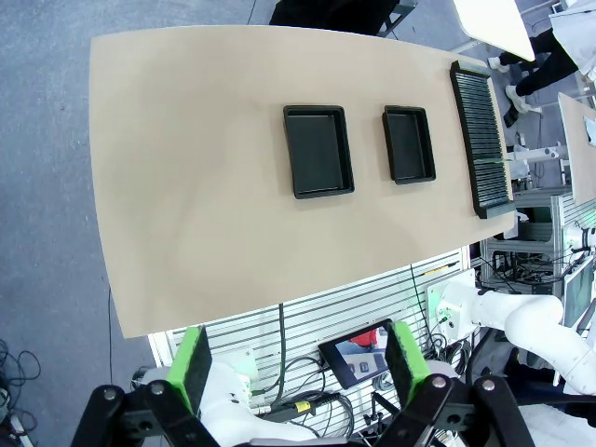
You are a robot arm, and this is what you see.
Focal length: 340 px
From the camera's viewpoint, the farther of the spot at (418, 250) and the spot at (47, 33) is the spot at (47, 33).
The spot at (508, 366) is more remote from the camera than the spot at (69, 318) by 129 centimetres.
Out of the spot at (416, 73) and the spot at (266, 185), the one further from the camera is the spot at (416, 73).
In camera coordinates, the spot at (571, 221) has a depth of 160 centimetres.
